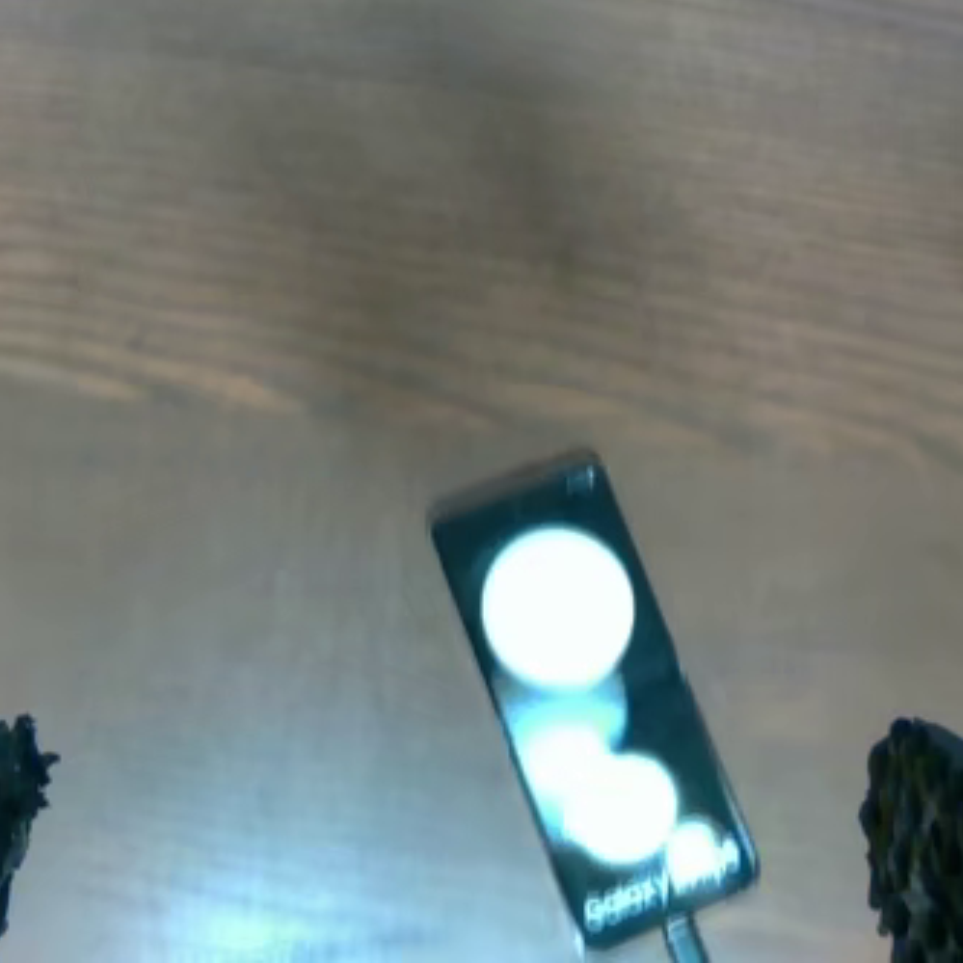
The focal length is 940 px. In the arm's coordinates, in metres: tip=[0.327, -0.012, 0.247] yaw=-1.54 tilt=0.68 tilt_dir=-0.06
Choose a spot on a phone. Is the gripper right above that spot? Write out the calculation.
Phone: pixel (643, 834)
Going straight down, the gripper lands at: (398, 687)
Error right in the image ≈ 0.088 m
Error up in the image ≈ -0.050 m
Image right, in the arm's axes = (cos(yaw), sin(yaw)) = (cos(-1.54), sin(-1.54)) = (0.031, -1.000)
Image up, in the arm's axes = (-sin(yaw), cos(yaw)) = (1.000, 0.031)
Move = error right × image right + error up × image up = 0.088 × (0.031, -1.000) + (-0.050) × (1.000, 0.031) = (-0.047, -0.090) m
Goal = tip + move = (0.327, -0.012) + (-0.047, -0.090) = (0.280, -0.102) m
Length of the move = √((-0.047)² + (-0.090)²) = 0.102 m
Lined up (within 0.02 m)? 0.102 ≥ 0.02, so no
